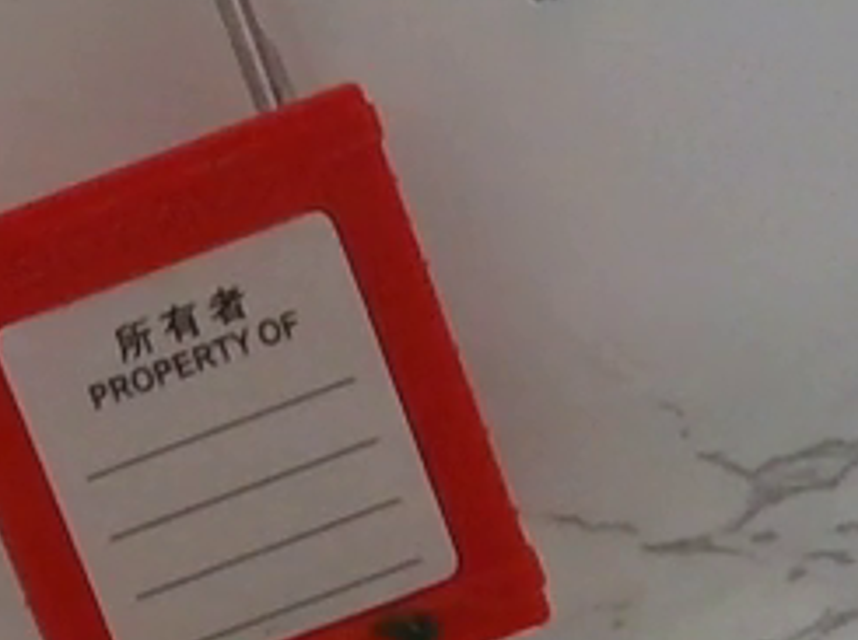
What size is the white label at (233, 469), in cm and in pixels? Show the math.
True size ~ 3.0 cm
Edges: (158, 270), (296, 633)
Size in the image = sqrt((296 - 158)**2 + (633 - 270)**2) = 388 px
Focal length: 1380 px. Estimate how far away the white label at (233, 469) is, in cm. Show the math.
Depth = focal length * true size / size in the image = 1380 * 3.0 / 388 = 10.7 cm
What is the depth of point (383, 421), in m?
0.105
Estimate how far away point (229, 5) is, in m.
0.121
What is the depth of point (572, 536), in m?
0.129
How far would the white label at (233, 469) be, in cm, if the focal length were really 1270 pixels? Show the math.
Depth = focal length * true size / size in the image = 1270 * 3.0 / 388 = 9.8 cm
